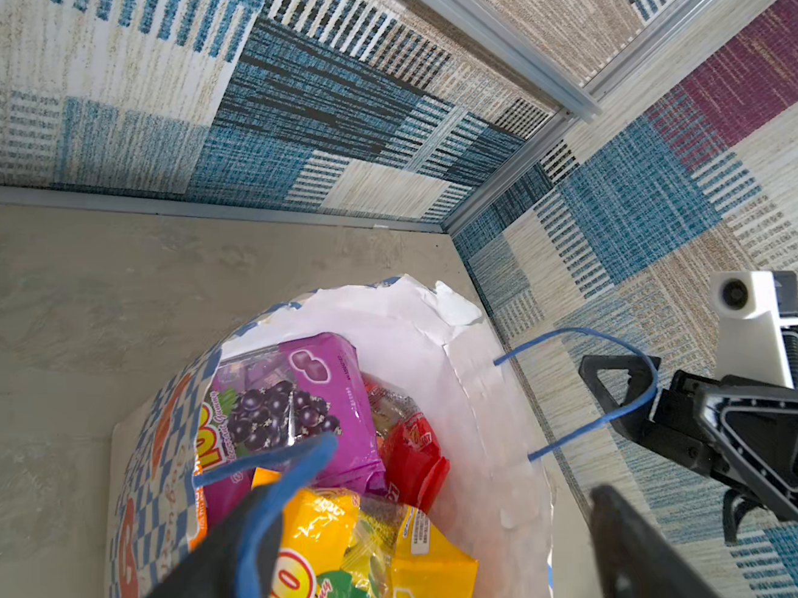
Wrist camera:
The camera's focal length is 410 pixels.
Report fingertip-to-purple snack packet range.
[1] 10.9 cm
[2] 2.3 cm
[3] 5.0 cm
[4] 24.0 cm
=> 4
